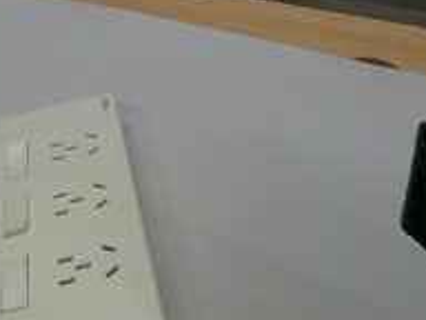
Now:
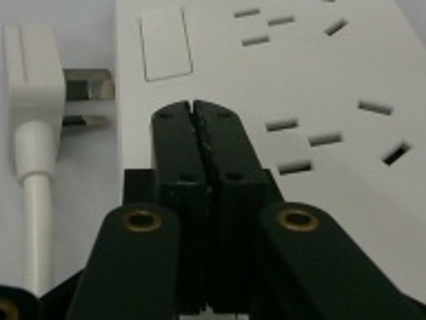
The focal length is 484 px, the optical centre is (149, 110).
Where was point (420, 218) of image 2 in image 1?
[103, 228]
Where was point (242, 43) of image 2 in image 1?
[52, 159]
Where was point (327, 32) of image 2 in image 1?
[89, 152]
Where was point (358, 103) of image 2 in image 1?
[93, 184]
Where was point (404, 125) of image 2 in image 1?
[108, 193]
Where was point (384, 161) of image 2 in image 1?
[96, 207]
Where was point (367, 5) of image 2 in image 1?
[109, 139]
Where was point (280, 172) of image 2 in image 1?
[56, 216]
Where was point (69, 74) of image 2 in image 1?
out of view
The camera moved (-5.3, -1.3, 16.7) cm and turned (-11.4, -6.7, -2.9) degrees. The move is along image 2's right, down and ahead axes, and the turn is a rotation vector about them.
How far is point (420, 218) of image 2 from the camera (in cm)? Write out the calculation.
Match in image 1: (103, 228)
Lens distortion: small
With the camera's turn undone = (103, 228) rotated by (11.4, 6.7, 2.9) degrees = (157, 128)
Disparity in x = 157 - 420 = -263 px
Pixels from centre = 157 - 149 = 8 px
Depth = (focal length * move right - pixels from centre * move ahead) / disparity = (484 * (-5.3) - 8 * 16.7) / (-263) = (-2565.2 - 133.6) / (-263) = -2698.8 / (-263) = 10.3 cm
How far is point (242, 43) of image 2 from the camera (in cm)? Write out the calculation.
Match in image 1: (52, 159)
Lens distortion: small
With the camera's turn undone = (52, 159) rotated by (11.4, 6.7, 2.9) degrees = (110, 59)
Disparity in x = 110 - 242 = -132 px
Pixels from centre = 110 - 149 = -39 px
Depth = (focal length * move right - pixels from centre * move ahead) / disparity = (484 * (-5.3) - (-39) * 16.7) / (-132) = (-2565.2 - (-651.3)) / (-132) = -1913.9 / (-132) = 14.5 cm
